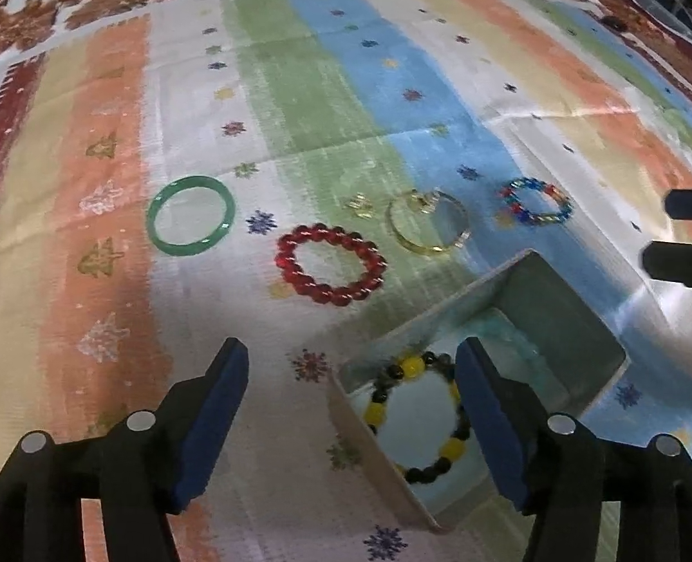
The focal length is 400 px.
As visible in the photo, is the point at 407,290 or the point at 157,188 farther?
the point at 157,188

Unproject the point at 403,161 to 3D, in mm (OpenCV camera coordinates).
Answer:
(52, -106, 341)

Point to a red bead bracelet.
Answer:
(331,264)

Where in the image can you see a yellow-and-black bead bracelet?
(412, 416)

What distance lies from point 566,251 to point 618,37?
764 millimetres

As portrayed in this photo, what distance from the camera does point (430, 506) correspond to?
198 mm

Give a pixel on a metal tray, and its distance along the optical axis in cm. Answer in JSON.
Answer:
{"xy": [563, 300], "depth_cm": 20.8}

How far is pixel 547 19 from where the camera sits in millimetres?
588

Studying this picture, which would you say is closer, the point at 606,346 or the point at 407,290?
the point at 606,346

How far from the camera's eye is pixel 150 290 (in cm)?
25.8

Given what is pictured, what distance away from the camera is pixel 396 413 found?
23.0 centimetres

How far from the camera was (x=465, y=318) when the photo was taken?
244 mm

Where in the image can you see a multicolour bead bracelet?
(535, 201)

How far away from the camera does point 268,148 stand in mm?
335

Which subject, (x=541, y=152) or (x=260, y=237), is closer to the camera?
(x=260, y=237)

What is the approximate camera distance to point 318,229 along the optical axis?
0.30 meters

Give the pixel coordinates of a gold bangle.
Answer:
(428, 226)

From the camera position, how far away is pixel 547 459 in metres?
0.07

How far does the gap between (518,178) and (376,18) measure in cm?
34.2

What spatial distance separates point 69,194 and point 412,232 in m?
0.31

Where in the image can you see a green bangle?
(191, 219)

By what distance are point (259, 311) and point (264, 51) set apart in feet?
1.11

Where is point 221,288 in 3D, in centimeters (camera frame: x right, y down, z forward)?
(-8.6, 0.6, 26.6)
